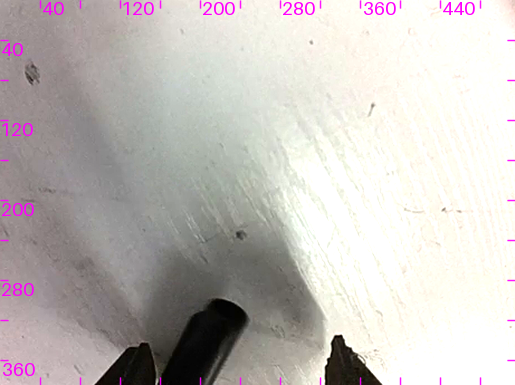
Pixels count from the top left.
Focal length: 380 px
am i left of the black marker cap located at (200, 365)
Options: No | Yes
No
